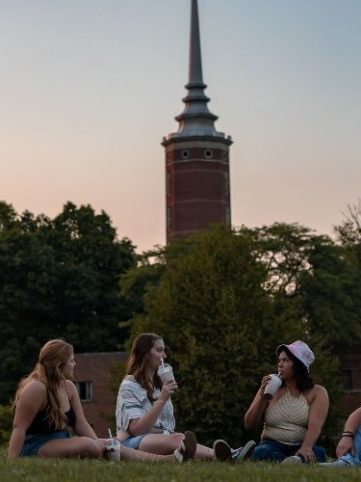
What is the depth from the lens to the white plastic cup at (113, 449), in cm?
1389.1
